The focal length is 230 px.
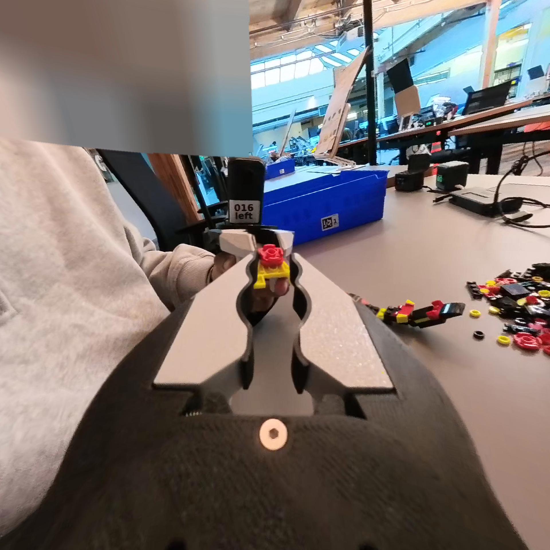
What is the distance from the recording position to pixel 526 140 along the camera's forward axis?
58.83 inches

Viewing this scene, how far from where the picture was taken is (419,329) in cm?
23.3

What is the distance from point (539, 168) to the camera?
263.7 cm

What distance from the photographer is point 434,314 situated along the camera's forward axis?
20.6cm

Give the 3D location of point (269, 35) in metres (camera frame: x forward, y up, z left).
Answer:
(4.898, 5.086, 0.125)

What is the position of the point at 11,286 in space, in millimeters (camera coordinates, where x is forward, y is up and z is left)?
(169, -8, 193)

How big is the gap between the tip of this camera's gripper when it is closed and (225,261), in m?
0.12

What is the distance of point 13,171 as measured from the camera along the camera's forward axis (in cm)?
20.8

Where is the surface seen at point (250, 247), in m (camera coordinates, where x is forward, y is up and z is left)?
(0.162, 0.019, 0.017)

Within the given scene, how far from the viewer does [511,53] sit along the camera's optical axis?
4606mm

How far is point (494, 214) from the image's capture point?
0.41m

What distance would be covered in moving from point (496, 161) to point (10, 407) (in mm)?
2876

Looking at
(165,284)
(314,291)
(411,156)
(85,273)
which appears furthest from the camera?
(411,156)

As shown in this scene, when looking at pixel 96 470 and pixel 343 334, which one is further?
pixel 343 334

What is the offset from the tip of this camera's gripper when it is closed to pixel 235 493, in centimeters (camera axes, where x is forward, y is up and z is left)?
(-11.1, -5.4, 0.7)

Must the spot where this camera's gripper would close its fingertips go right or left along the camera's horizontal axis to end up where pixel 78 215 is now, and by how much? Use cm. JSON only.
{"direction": "left", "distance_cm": 20.8}

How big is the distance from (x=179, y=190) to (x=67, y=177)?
1.65m

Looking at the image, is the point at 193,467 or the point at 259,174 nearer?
the point at 193,467

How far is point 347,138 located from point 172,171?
4.01 m

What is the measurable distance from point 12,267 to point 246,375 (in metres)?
0.22

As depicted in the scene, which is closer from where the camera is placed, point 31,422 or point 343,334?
point 343,334

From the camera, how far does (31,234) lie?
0.20 meters

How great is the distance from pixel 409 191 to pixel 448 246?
406 millimetres

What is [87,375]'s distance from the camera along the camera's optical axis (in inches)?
6.89

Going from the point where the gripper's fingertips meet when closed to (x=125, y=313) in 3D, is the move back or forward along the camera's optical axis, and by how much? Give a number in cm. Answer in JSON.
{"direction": "forward", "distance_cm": 8.8}

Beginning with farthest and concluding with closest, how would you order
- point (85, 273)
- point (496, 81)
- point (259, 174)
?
point (496, 81) → point (259, 174) → point (85, 273)

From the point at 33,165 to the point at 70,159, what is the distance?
6.2 centimetres
